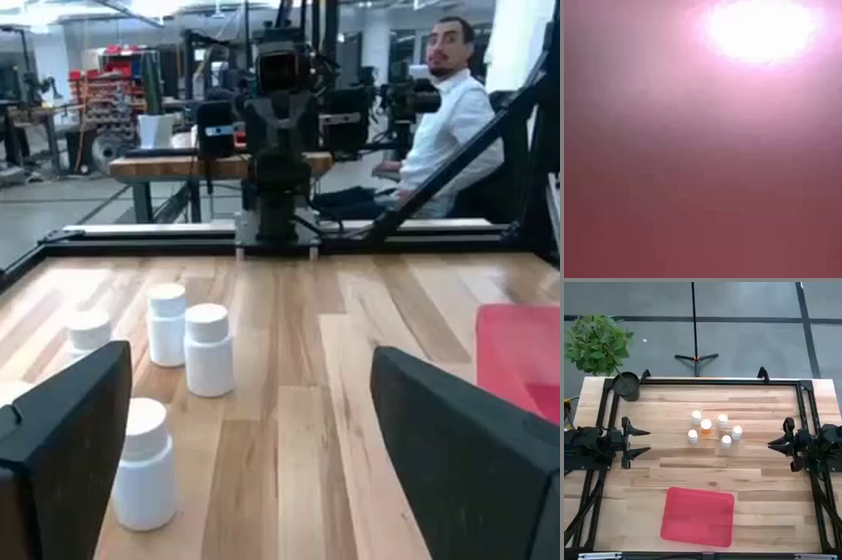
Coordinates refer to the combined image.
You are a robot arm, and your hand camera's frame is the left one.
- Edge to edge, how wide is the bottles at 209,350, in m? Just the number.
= 0.040
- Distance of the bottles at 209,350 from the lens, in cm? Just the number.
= 41.3
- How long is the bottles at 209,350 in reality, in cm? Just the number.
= 7.9
